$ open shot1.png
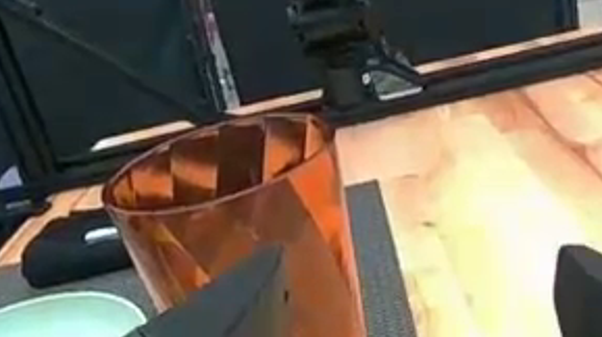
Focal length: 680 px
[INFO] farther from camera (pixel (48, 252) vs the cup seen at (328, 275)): pixel (48, 252)
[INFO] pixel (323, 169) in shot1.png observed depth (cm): 23.9
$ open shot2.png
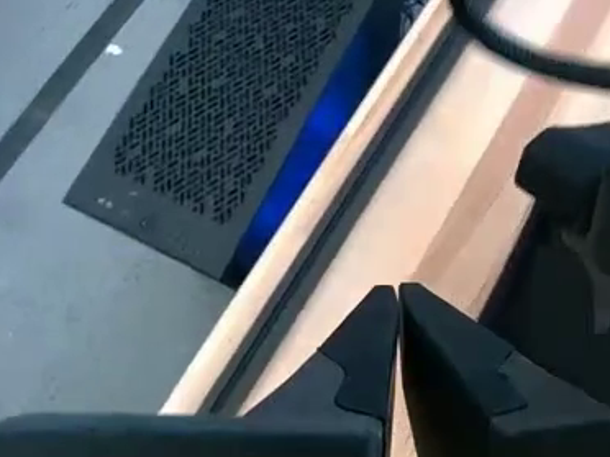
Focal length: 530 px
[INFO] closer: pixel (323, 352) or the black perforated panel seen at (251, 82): pixel (323, 352)
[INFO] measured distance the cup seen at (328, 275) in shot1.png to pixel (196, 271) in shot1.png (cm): 4.9
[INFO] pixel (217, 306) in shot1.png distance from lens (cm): 8.2
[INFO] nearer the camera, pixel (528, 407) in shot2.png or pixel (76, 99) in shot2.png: pixel (528, 407) in shot2.png
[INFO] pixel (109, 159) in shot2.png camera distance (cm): 73.7
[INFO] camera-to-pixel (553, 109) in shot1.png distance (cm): 65.5
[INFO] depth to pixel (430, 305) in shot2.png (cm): 9.1
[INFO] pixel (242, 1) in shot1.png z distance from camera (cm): 148.2
